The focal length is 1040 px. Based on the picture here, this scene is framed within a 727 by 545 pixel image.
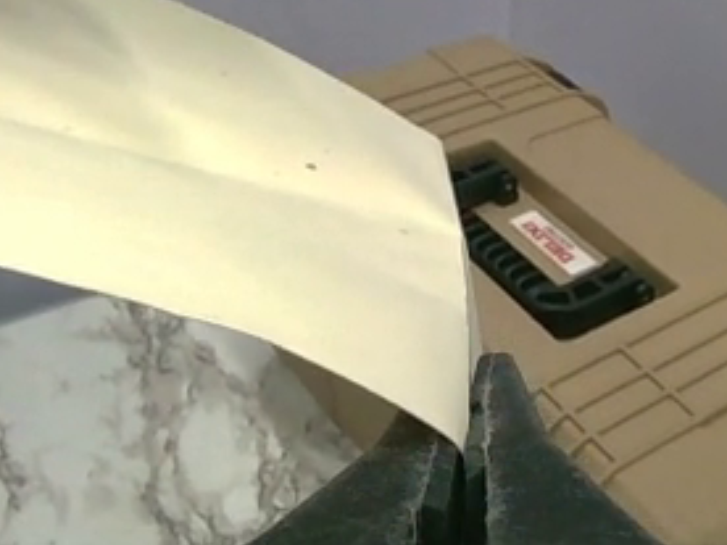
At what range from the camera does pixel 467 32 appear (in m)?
0.941

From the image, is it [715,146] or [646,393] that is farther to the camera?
[715,146]

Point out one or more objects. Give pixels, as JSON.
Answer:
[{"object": "letter", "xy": [117, 169]}]

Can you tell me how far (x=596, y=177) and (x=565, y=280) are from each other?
0.081 m

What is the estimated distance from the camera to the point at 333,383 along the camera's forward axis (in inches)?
28.29

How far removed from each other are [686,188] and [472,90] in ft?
0.537

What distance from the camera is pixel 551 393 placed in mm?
466

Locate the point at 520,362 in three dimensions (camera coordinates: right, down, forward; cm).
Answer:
(7.4, 4.2, 48.5)

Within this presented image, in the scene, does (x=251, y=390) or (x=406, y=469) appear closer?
(x=406, y=469)

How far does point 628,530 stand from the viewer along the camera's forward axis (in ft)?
0.270

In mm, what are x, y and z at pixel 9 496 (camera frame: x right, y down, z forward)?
(-229, 146, 720)

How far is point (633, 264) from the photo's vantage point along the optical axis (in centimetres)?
54.8

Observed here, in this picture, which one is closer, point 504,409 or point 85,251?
point 504,409

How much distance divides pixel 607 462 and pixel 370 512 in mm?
366

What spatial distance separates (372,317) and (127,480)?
2.021 ft

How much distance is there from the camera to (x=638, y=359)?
48.1 cm

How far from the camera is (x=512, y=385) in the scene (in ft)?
0.420

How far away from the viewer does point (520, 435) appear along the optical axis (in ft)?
0.354
